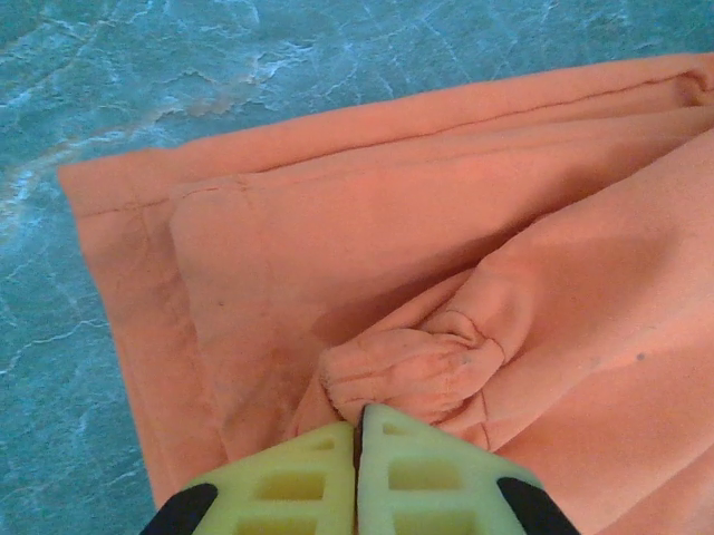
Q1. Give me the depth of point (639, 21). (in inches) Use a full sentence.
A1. Looking through the camera, point (639, 21) is about 6.1 inches away.

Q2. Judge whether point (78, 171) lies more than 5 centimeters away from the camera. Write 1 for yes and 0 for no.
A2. 1

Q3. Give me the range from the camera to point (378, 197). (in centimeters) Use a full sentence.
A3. The distance from the camera to point (378, 197) is 12.0 centimeters.

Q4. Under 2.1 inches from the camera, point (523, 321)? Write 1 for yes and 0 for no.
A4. 0

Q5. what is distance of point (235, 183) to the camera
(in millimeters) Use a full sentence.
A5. The z-distance from the camera to point (235, 183) is 117 millimeters.

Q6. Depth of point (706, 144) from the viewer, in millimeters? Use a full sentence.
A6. The z-distance from the camera to point (706, 144) is 116 millimeters.

